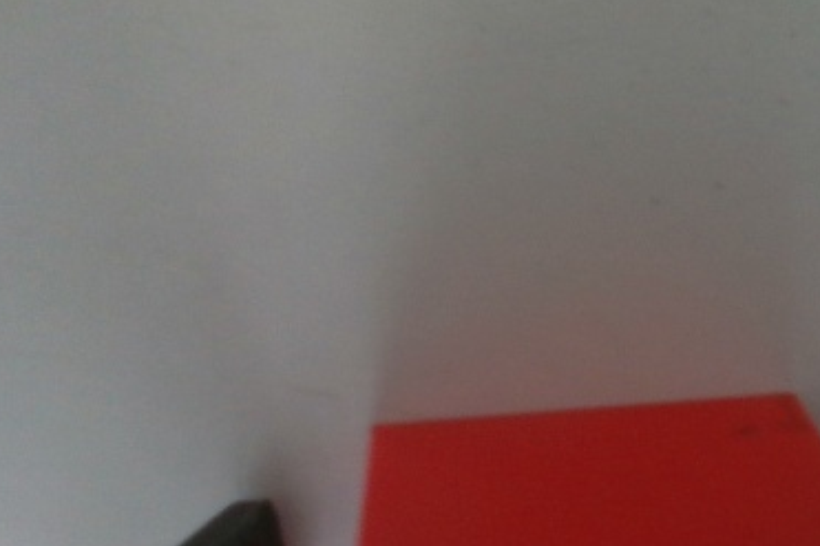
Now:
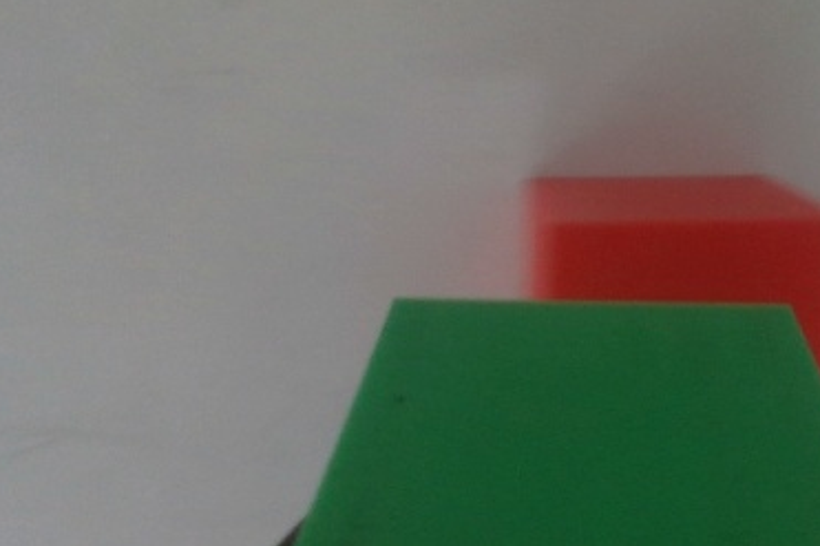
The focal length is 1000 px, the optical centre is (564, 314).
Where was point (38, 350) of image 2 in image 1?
out of view
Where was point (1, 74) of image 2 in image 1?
out of view
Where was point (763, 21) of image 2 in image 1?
[770, 92]
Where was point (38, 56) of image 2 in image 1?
out of view
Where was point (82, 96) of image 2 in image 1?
out of view
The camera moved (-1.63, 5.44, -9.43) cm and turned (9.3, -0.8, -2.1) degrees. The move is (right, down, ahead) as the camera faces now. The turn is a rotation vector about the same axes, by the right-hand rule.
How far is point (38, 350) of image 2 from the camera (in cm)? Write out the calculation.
In image 1: out of view, so can't triangulate
Depth by eye ≈ 20.2 cm
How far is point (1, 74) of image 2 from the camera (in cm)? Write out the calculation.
In image 1: out of view, so can't triangulate
Depth by eye ≈ 19.0 cm
